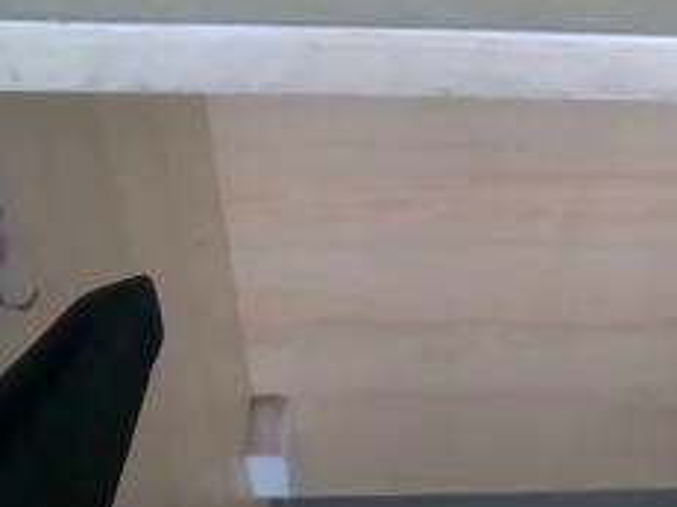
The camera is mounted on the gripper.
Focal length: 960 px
Farther one, pixel column 496, row 54 or pixel column 276, row 426?

It's pixel column 276, row 426.

Say how far pixel column 19, row 30 is from pixel column 391, row 218. Measure in inches. Roughly is fine.

26 inches or so.

Determine the distance from pixel column 476, row 452 to pixel column 282, row 306. Measure in inches. Roughly is fine.

About 13 inches, straight-line.

what is distance of pixel column 282, row 306 to the camera
Measure in inches. Roughly is fine.

The camera is 38 inches from pixel column 282, row 306.

Given 50 inches, is pixel column 391, row 218 nearer the camera than that? Reply YES or NO.

YES.

